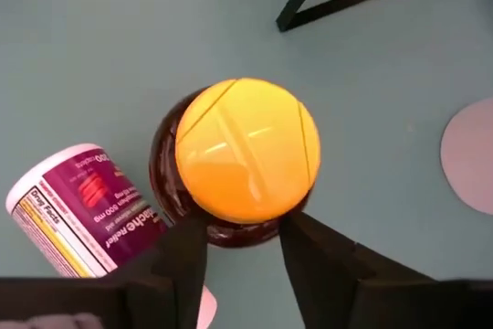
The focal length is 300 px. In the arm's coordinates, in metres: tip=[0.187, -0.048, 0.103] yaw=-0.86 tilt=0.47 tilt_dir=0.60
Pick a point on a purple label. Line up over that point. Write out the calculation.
Purple label: pixel (85, 219)
Going straight down, the gripper lands at: (242, 216)
Offset right in the image ≈ -0.076 m
Offset up in the image ≈ -0.005 m
Image right, in the arm's axes = (cos(yaw), sin(yaw)) = (cos(-0.86), sin(-0.86)) = (0.652, -0.758)
Image up, in the arm's axes = (-sin(yaw), cos(yaw)) = (0.758, 0.652)
Move = offset right · image right + offset up · image up = -0.076 · (0.652, -0.758) + (-0.005) · (0.758, 0.652) = (-0.053, 0.054) m
Target = tip + move = (0.187, -0.048) + (-0.053, 0.054) = (0.134, 0.006) m
Distance to move = √((-0.053)² + 0.054²) = 0.076 m
Lined up before the move (within 0.02 m)? 0.076 ≥ 0.02, so no
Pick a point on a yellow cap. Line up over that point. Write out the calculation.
Yellow cap: pixel (246, 150)
Going straight down, the gripper lands at: (242, 216)
Offset right in the image ≈ -0.002 m
Offset up in the image ≈ 0.020 m
Image right, in the arm's axes = (cos(yaw), sin(yaw)) = (cos(-0.86), sin(-0.86)) = (0.652, -0.758)
Image up, in the arm's axes = (-sin(yaw), cos(yaw)) = (0.758, 0.652)
Move = offset right · image right + offset up · image up = -0.002 · (0.652, -0.758) + 0.020 · (0.758, 0.652) = (0.014, 0.015) m
Target = tip + move = (0.187, -0.048) + (0.014, 0.015) = (0.201, -0.033) m
Distance to move = √(0.014² + 0.015²) = 0.021 m
Lined up before the move (within 0.02 m)? 0.021 ≥ 0.02, so no
